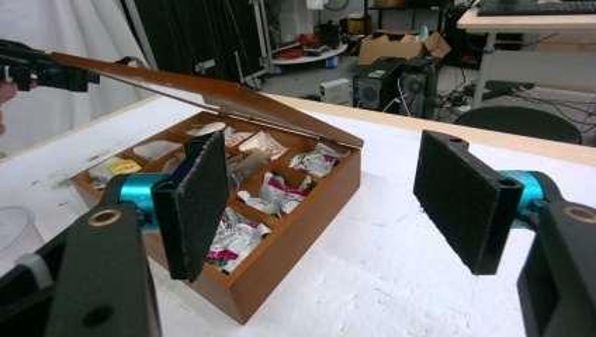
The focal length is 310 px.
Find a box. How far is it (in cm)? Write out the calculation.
Location: (385, 42)
Edge pixels: (360, 49), (444, 40)
Span in pixels = √((444 - 360)² + (49 - 40)²) = 84 px
Physical span ≈ 67.0 cm
Distance = focal length · physical span / span in pixels = 310 · 67.0 / 84 = 247.3 cm
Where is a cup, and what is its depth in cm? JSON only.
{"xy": [21, 240], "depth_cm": 20.0}
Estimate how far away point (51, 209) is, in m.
0.378
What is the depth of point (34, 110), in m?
1.433
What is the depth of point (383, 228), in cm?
29.6
